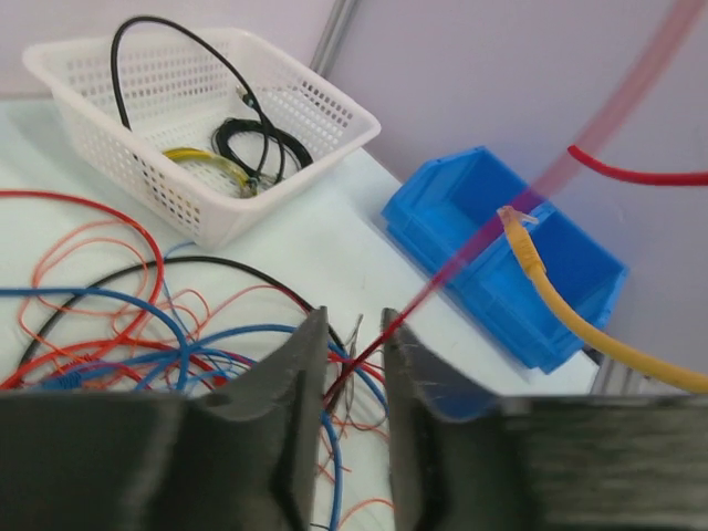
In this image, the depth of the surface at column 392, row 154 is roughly 84.5 cm.
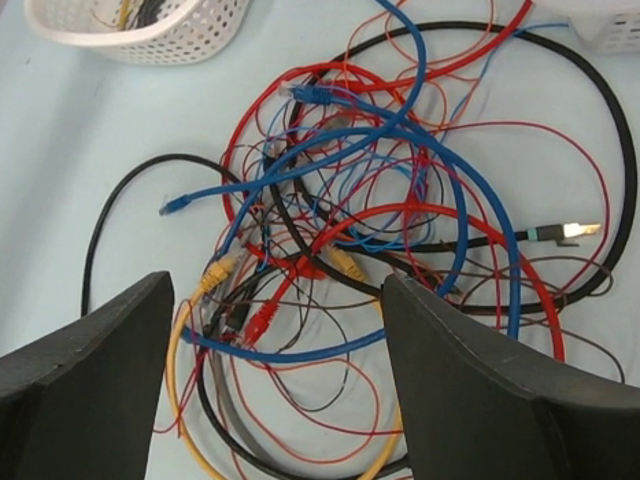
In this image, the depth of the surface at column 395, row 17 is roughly 44.7 cm.
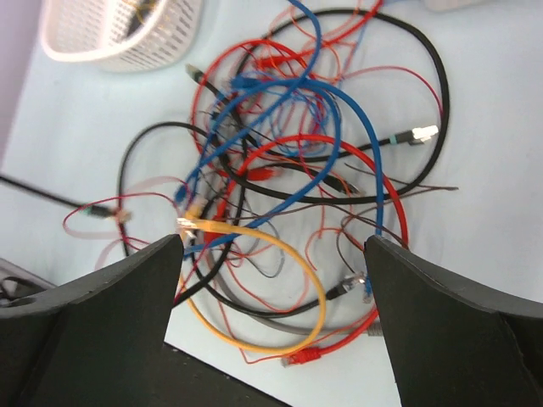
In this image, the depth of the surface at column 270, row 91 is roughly 38.6 cm.
